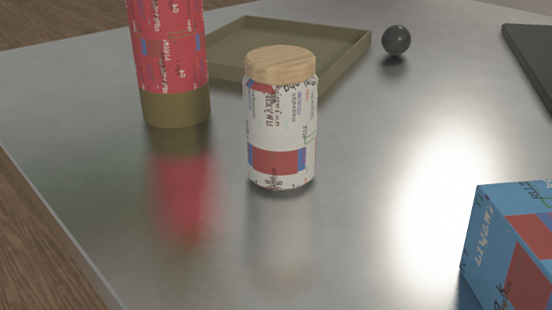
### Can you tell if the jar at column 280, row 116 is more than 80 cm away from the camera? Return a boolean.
false

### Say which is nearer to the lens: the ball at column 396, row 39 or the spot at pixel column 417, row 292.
the spot at pixel column 417, row 292

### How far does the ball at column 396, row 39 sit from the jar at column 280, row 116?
38.1 cm

